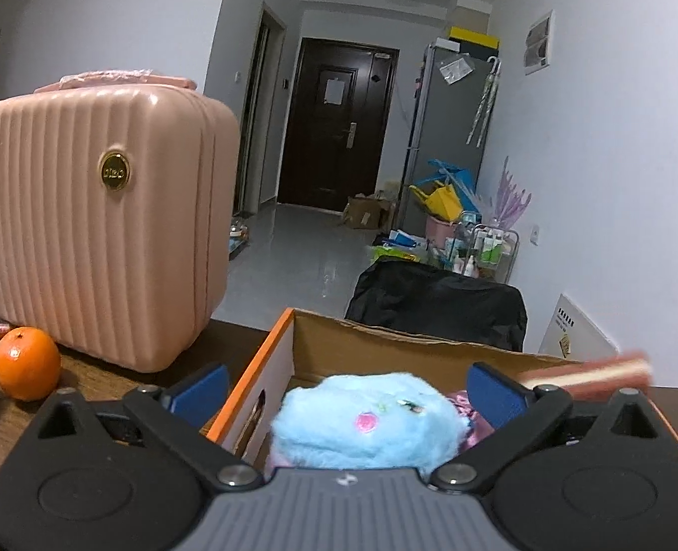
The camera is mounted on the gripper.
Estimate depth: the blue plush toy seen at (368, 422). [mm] 139 mm
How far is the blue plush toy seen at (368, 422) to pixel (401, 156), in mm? 4481 mm
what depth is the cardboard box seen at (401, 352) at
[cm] 31.1 cm
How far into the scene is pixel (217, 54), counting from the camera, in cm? 216.0 cm
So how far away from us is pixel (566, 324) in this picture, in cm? 112.2 cm
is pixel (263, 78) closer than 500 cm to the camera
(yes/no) yes
